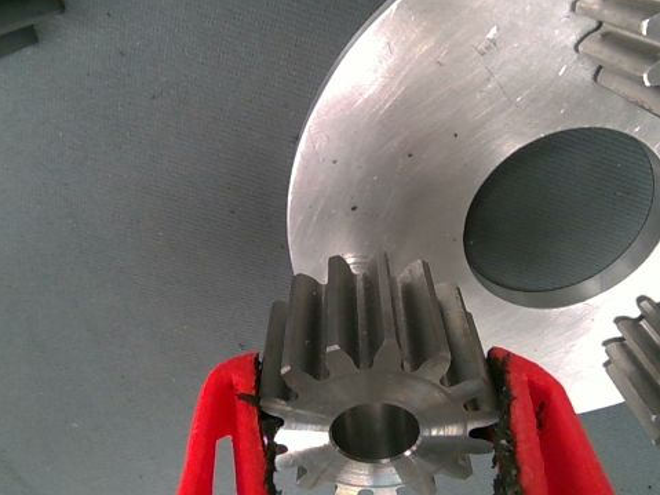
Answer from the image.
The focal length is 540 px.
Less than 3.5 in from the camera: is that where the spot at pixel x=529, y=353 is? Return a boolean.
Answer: false
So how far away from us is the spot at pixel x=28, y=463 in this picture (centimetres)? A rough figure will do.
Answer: 18 cm
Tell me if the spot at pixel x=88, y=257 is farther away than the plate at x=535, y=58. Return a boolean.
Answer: true
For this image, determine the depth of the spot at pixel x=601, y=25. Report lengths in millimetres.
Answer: 108 mm
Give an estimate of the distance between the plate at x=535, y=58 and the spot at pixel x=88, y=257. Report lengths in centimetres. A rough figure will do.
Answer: 12 cm
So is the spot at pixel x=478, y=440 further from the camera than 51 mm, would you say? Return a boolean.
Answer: true
